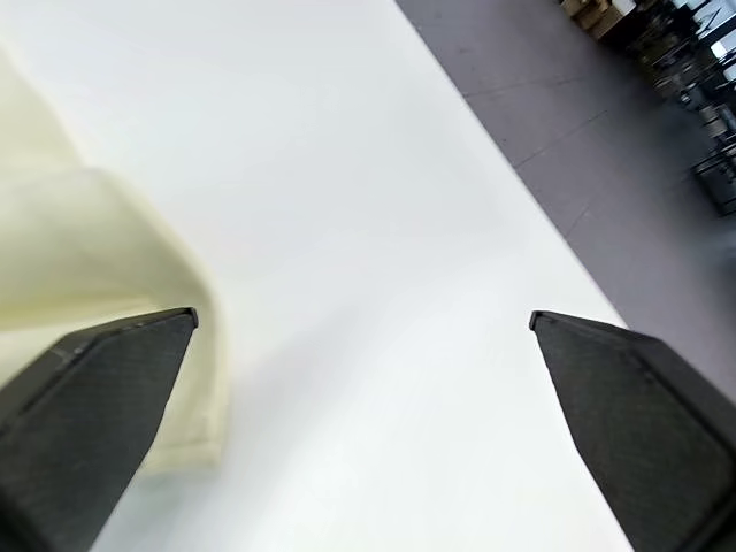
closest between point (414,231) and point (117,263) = point (117,263)
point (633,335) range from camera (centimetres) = 7
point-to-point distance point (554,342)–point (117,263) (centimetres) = 13
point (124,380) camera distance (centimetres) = 7
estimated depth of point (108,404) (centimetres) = 7
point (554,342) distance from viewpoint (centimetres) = 9
